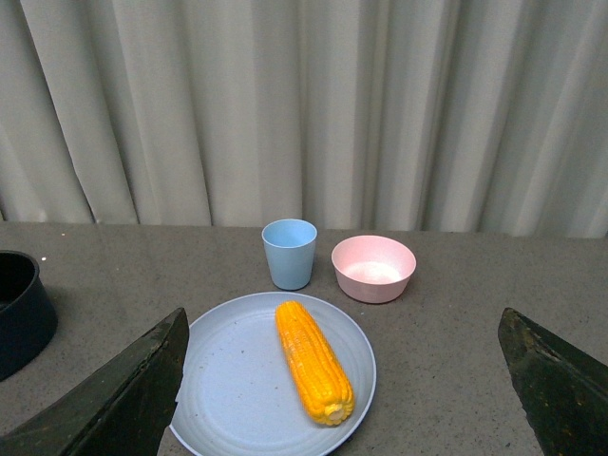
Width of the corn please. No need to be exact.
about 5 cm
i need the depth for the plate
No need to be exact.
about 38 cm
